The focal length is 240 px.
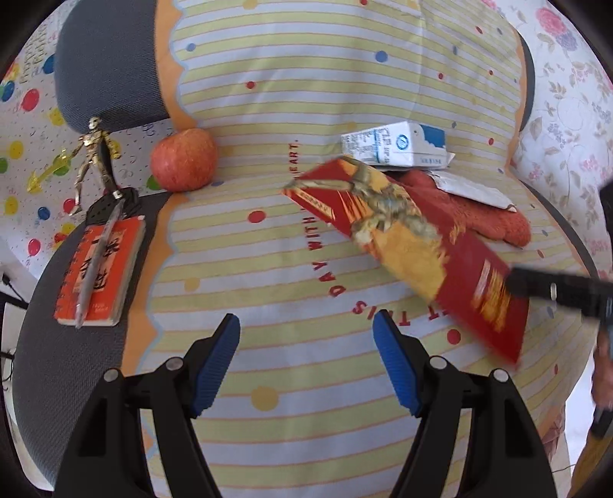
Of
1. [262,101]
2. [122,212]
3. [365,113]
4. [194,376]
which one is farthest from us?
[365,113]

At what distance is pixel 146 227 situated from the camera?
0.19m

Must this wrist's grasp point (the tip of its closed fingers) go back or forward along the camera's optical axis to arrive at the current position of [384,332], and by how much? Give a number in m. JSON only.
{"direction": "back", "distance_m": 0.030}

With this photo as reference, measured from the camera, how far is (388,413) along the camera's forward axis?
97 mm

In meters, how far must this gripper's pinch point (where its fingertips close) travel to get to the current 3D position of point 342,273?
0.04

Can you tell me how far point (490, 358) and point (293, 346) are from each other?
0.12 meters

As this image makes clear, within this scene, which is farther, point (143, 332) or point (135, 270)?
point (135, 270)

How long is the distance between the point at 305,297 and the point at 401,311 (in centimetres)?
5.9

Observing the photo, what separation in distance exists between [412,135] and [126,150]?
17.62 inches

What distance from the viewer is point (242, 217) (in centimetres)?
19.3

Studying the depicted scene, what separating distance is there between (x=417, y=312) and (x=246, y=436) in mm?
119

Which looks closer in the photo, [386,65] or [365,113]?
[386,65]

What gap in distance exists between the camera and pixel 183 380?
0.07 m

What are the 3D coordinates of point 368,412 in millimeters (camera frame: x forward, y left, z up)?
(99, -32, -79)

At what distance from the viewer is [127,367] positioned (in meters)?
0.11

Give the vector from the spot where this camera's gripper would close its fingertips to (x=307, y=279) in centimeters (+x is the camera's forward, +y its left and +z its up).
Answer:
(2.1, -0.1, 2.1)

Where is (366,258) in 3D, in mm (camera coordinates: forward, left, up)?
(159, -41, 0)

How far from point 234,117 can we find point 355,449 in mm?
302

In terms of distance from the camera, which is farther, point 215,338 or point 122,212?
point 122,212

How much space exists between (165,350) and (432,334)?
0.16 m

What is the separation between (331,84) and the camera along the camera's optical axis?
19.8 cm

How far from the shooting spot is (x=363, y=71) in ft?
0.62

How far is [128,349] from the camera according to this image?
0.12 m

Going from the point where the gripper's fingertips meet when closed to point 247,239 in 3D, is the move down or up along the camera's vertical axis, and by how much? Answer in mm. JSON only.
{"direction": "up", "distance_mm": 49}

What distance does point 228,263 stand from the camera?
0.16m

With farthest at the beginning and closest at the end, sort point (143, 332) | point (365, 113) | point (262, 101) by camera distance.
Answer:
1. point (365, 113)
2. point (262, 101)
3. point (143, 332)

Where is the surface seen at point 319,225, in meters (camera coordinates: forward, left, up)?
(0.183, -0.011, 0.026)
